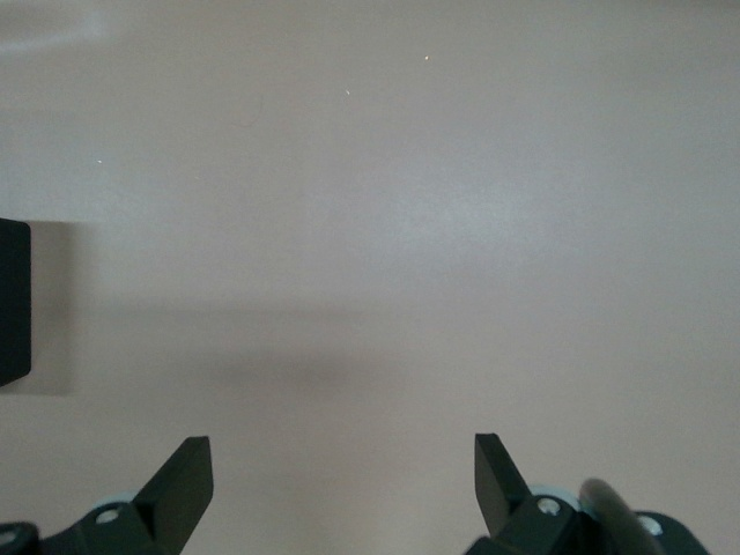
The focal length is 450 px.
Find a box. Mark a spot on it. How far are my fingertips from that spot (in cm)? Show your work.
Where the fingertips would meet: at (343, 442), depth ~ 16.4 cm
Box: at (12, 300), depth ~ 60.1 cm
Ahead = object depth - fingertip depth = 60.1 - 16.4 = 43.7 cm
Right of the fingertips ~ -47.9 cm
Down from the fingertips ~ -3.2 cm
Distance = sqrt(ahead**2 + right**2 + down**2) = sqrt(43.7**2 + (-47.9)**2 + (-3.2)**2) = 64.9 cm
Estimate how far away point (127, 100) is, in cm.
61.3
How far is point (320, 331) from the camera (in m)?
0.626
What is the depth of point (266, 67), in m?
0.602
